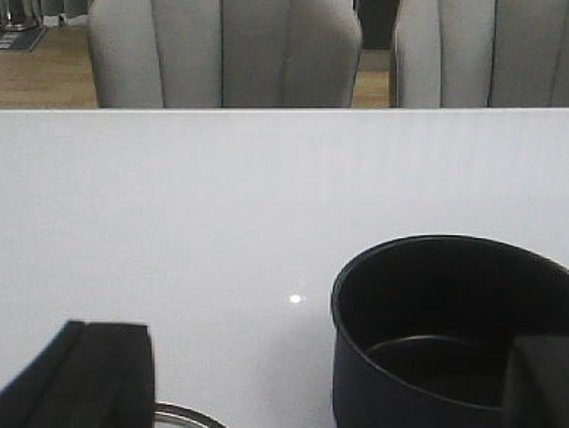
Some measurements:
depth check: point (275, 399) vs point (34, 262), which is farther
point (34, 262)
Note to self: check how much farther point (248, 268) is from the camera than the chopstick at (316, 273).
I don't see any chopstick in this image.
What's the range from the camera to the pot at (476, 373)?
49.5 centimeters
